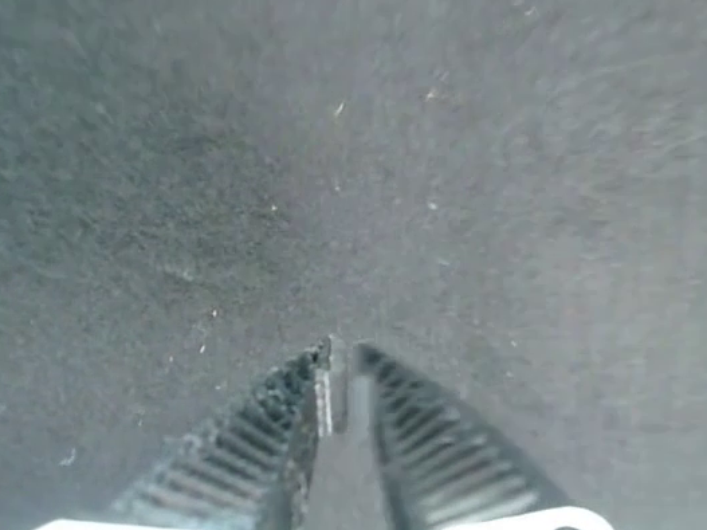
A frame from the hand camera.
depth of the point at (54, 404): 16 cm.
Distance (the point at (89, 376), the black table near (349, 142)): 9 cm.
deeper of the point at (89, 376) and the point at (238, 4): The point at (89, 376).
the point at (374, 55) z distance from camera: 14 cm.
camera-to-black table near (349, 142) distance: 14 cm.
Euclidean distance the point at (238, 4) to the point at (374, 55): 3 cm.
